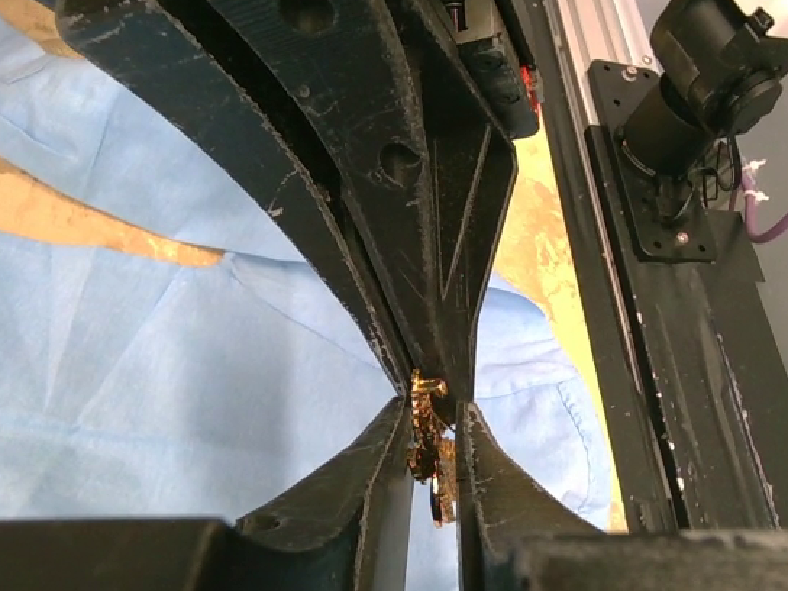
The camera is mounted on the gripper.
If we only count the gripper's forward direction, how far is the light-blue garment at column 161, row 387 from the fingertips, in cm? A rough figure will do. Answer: 8
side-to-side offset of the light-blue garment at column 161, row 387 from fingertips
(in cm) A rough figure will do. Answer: left 14
